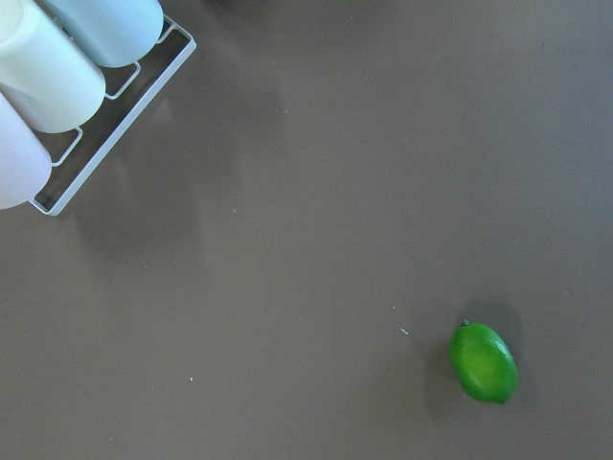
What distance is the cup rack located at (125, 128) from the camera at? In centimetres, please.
About 44.6 centimetres from the camera.

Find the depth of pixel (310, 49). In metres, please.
I'd estimate 0.449 metres.

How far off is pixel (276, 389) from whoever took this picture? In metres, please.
Its depth is about 0.418 metres.

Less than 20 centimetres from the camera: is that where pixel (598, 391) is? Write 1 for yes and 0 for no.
0

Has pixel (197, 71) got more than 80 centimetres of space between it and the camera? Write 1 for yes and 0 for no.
0

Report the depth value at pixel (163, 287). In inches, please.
The camera is 17.0 inches from pixel (163, 287).

